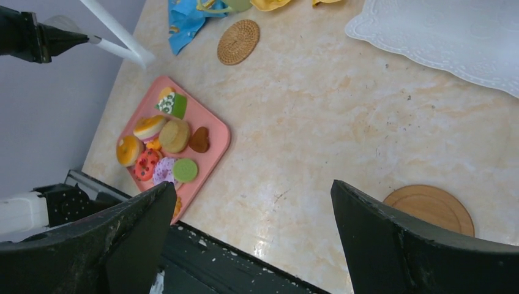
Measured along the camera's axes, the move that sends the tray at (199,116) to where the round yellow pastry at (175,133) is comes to 36 mm left, 34 mm down and 33 mm back.
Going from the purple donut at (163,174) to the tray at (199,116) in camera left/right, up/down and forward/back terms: 63 mm right, 111 mm up and 25 mm forward.
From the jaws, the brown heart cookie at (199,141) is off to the left as seen in the photo.
